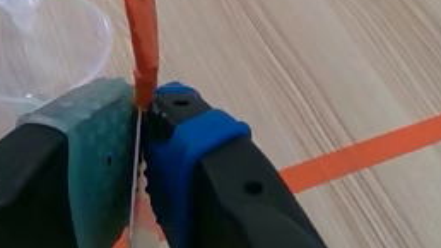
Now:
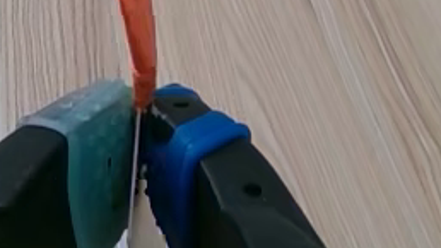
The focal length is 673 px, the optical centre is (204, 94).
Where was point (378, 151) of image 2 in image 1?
out of view
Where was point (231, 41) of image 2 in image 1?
out of view
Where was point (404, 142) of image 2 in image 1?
out of view
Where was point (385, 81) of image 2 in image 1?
out of view
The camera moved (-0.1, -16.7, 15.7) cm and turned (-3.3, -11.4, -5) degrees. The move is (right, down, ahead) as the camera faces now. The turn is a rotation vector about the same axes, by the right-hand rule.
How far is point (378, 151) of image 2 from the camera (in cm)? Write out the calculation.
In image 1: out of view, so can't triangulate
Depth ~ 40.6 cm
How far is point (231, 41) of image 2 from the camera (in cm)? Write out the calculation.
In image 1: out of view, so can't triangulate
Depth ~ 46.4 cm
